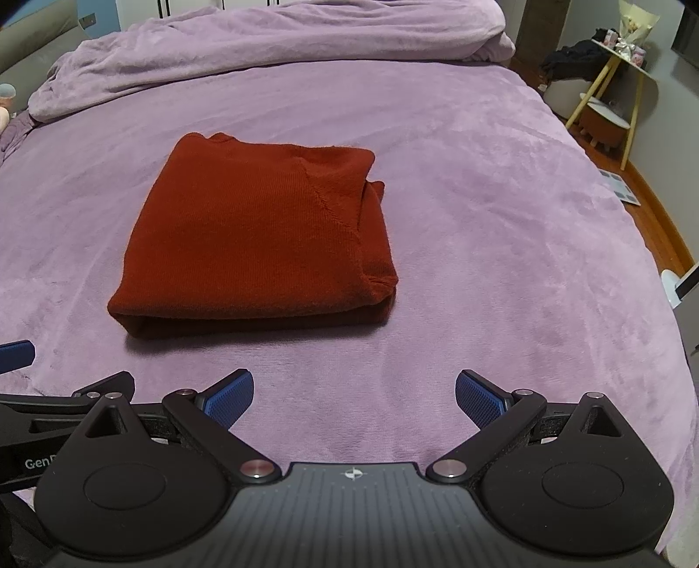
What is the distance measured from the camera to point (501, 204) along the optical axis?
0.351 m

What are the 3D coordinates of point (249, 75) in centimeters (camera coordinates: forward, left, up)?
(58.5, 24.0, 51.0)

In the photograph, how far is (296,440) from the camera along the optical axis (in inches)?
8.06

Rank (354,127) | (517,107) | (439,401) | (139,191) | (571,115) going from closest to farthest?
(439,401), (139,191), (354,127), (517,107), (571,115)

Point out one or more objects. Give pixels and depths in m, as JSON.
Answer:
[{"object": "purple plush bed", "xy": [502, 227], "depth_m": 0.327}, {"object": "rust-red knitted garment", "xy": [258, 240], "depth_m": 0.240}]

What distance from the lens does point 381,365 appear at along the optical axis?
0.781 ft

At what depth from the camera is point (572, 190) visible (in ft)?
1.265

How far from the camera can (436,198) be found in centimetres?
34.8

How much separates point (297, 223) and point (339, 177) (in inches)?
2.75

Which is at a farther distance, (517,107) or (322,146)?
(517,107)

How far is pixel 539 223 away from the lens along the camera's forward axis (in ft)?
1.103

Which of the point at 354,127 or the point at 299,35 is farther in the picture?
the point at 299,35

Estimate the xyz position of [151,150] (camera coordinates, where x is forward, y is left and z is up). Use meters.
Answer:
(0.410, 0.325, 0.241)

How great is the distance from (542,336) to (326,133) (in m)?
0.379

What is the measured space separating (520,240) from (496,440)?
0.306 meters

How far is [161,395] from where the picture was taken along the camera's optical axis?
0.213m

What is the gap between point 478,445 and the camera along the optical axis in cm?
6.5

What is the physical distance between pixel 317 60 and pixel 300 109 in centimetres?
31.3
